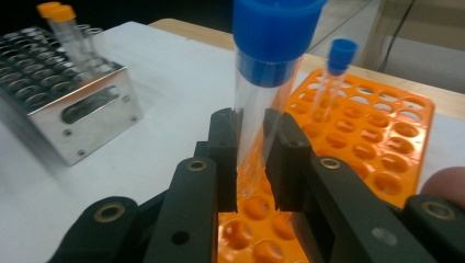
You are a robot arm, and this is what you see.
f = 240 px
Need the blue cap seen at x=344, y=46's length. 2.3 cm
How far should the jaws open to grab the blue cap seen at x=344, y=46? 1.4 cm
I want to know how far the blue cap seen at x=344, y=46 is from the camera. 15.2 cm
